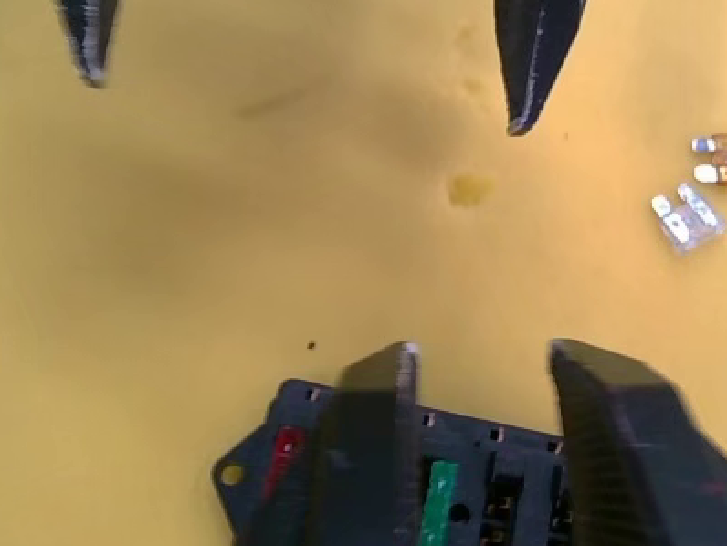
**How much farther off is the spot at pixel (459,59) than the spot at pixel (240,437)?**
The gap is 1.8 inches.

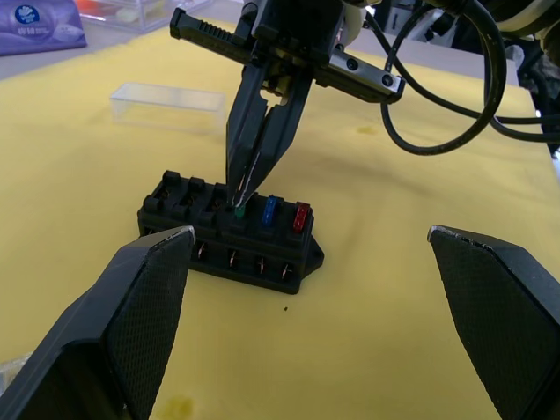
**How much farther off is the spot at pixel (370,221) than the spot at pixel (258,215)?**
The gap is 1.8 inches.

